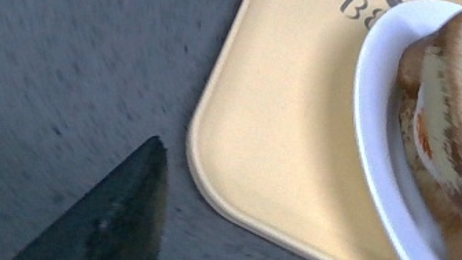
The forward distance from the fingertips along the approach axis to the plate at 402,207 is 9.9 centimetres.
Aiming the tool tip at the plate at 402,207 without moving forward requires 4.3 centimetres to the right and 11.1 centimetres down.
